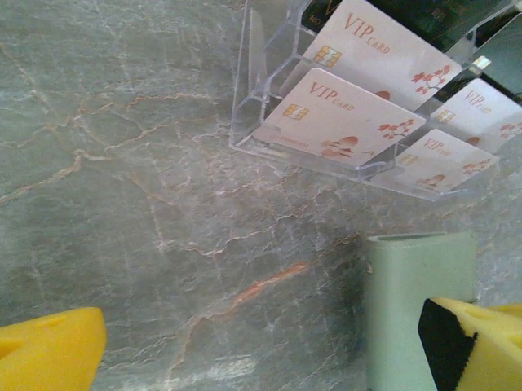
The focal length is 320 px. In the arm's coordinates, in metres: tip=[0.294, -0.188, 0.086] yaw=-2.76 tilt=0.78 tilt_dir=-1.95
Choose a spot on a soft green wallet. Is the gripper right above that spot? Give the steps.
Soft green wallet: pixel (412, 268)
Going straight down, the gripper lands at: (176, 279)
Error right in the picture ≈ 0.113 m
Error up in the picture ≈ 0.001 m
Picture right, in the arm's axes = (cos(yaw), sin(yaw)) = (cos(-2.76), sin(-2.76)) = (-0.928, -0.372)
Picture up, in the arm's axes = (-sin(yaw), cos(yaw)) = (0.372, -0.928)
Move = error right × picture right + error up × picture up = 0.113 × (-0.928, -0.372) + 0.001 × (0.372, -0.928) = (-0.104, -0.043) m
Goal = tip + move = (0.294, -0.188) + (-0.104, -0.043) = (0.190, -0.231) m
Length of the move = √((-0.104)² + (-0.043)²) = 0.113 m
Lined up (within 0.02 m)? 0.113 ≥ 0.02, so no
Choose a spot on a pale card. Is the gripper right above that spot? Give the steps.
Pale card: pixel (330, 118)
Going straight down, the gripper lands at: (176, 279)
Error right in the picture ≈ 0.071 m
Error up in the picture ≈ 0.081 m
Picture right, in the arm's axes = (cos(yaw), sin(yaw)) = (cos(-2.76), sin(-2.76)) = (-0.928, -0.372)
Picture up, in the arm's axes = (-sin(yaw), cos(yaw)) = (0.372, -0.928)
Move = error right × picture right + error up × picture up = 0.071 × (-0.928, -0.372) + 0.081 × (0.372, -0.928) = (-0.036, -0.102) m
Goal = tip + move = (0.294, -0.188) + (-0.036, -0.102) = (0.258, -0.290) m
Length of the move = √((-0.036)² + (-0.102)²) = 0.108 m
Lined up (within 0.02 m)? 0.108 ≥ 0.02, so no
